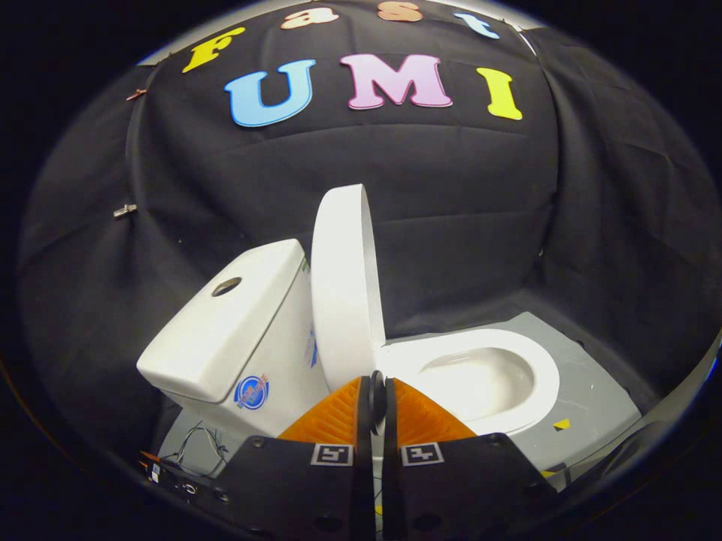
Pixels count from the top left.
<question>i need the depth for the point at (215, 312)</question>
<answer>About 0.225 m</answer>
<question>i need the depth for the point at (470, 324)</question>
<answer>About 1.065 m</answer>
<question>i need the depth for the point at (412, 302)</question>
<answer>About 0.995 m</answer>
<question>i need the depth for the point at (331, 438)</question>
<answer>About 0.075 m</answer>
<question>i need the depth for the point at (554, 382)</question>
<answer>About 0.327 m</answer>
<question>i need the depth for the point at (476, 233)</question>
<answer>About 0.850 m</answer>
